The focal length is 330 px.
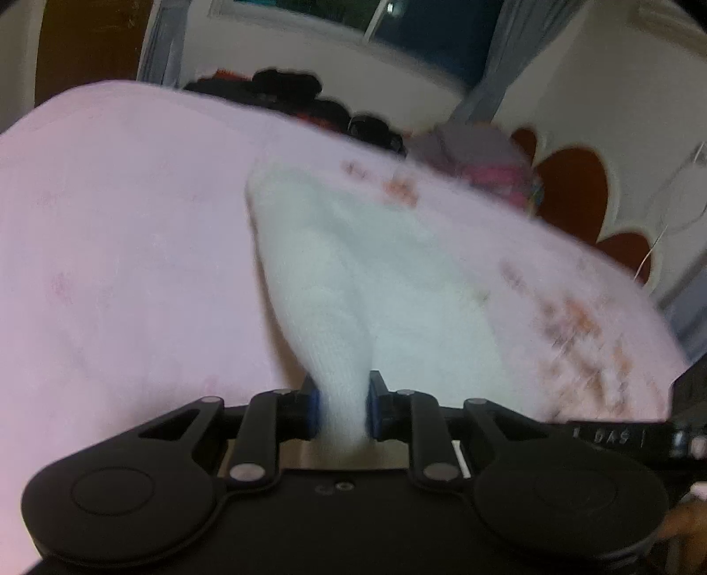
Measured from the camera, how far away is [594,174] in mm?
1267

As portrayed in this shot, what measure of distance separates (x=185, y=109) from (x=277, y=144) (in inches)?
6.03

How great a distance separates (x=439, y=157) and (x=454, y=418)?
1.746 metres

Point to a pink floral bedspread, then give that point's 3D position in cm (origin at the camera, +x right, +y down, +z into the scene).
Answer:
[111, 248], at (-15.7, -3.4, 17.5)

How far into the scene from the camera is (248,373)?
162 mm

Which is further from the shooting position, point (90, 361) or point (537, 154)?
point (537, 154)

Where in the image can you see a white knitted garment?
[354,274]

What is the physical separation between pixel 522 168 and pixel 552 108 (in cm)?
77.5

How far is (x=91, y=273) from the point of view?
155mm

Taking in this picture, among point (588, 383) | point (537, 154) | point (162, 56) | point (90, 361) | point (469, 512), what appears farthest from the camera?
point (537, 154)

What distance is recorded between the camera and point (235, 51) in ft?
4.381

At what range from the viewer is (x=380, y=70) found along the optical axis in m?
1.580

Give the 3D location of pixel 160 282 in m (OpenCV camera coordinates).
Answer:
(-0.114, -0.011, 0.176)

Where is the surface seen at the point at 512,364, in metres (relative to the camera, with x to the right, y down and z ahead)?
(0.158, 0.061, 0.281)

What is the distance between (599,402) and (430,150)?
5.389 feet

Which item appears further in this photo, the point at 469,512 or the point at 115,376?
the point at 115,376

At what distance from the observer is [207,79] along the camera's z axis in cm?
82.5

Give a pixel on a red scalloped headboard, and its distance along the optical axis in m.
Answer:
(575, 195), 1.395 m

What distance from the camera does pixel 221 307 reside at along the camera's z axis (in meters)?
0.183

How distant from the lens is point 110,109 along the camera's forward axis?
0.289m
